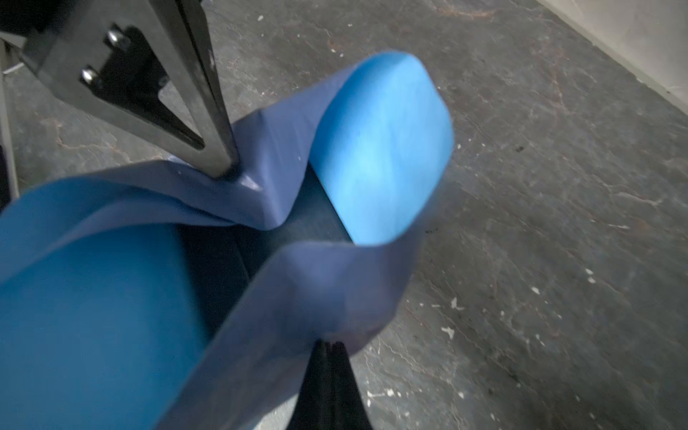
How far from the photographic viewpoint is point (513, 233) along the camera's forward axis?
24.1 cm

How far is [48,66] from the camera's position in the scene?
0.095m

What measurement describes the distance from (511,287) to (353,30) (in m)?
0.353

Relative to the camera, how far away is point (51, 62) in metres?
0.095

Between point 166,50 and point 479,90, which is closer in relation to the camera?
point 166,50

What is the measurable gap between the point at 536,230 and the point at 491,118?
12.9cm

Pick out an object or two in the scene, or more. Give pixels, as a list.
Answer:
- gift box (223,271)

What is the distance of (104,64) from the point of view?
0.098 metres

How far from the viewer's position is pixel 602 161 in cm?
25.8

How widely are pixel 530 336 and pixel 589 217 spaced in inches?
5.15

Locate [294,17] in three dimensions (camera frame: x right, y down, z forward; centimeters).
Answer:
(-5.4, -27.0, 35.3)

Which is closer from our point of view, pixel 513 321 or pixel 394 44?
pixel 513 321

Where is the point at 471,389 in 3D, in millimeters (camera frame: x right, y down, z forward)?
(120, 139, 206)

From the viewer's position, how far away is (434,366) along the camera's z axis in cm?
21.3

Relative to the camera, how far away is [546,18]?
0.321 metres

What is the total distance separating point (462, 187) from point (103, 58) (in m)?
0.284

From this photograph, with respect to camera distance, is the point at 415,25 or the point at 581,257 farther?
the point at 415,25

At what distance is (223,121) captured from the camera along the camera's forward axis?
11.7cm
